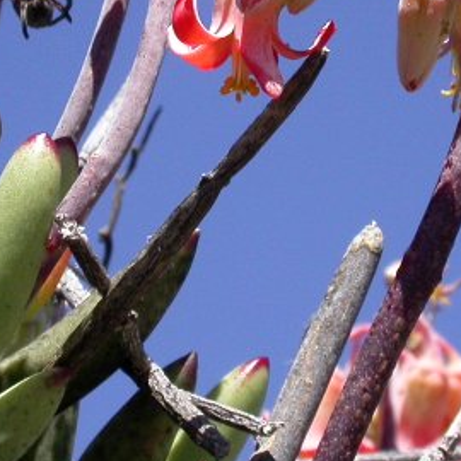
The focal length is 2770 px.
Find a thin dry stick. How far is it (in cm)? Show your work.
Location: (186, 215)
Endpoints: (60, 366), (323, 52)
Span in pixels = √((323 − 60)² + (366 − 52)²) = 410 px
True span ≈ 5.4 cm
Depth = focal length × true span ÷ span in pixels = 2770 × 5.4 ÷ 410 = 36.5 cm
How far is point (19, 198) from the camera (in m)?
0.37
